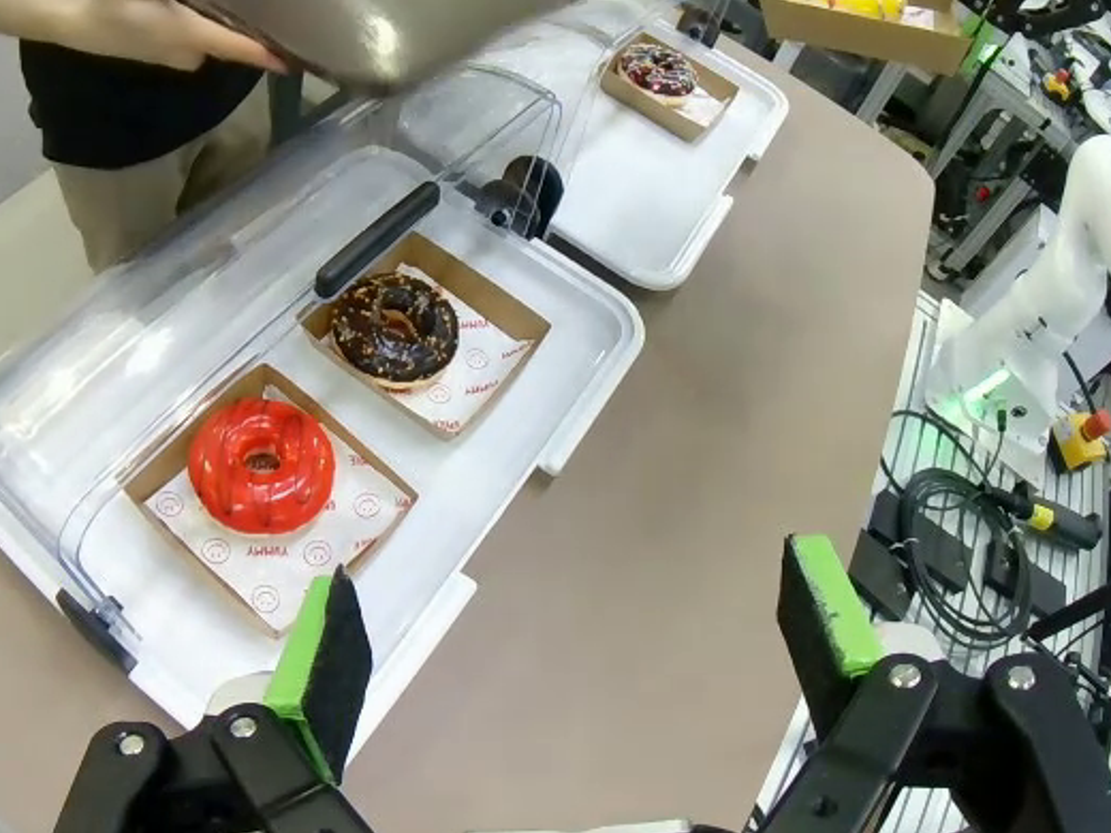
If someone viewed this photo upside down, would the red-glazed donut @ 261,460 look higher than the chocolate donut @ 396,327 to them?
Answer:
yes
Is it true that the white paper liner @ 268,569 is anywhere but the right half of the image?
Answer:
yes
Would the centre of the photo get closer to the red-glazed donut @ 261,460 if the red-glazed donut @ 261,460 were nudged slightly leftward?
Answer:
no
